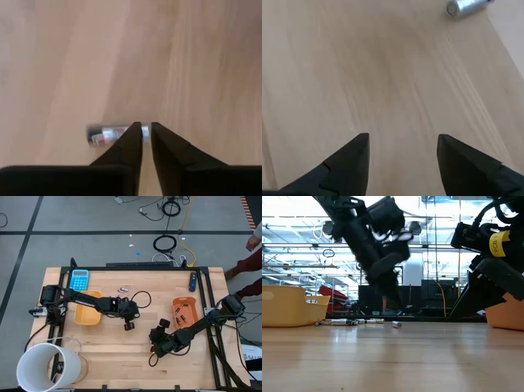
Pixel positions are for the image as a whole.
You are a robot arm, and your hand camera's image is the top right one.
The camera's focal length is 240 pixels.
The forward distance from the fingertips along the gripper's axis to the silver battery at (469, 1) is 0.109 m.
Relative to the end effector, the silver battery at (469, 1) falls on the right.
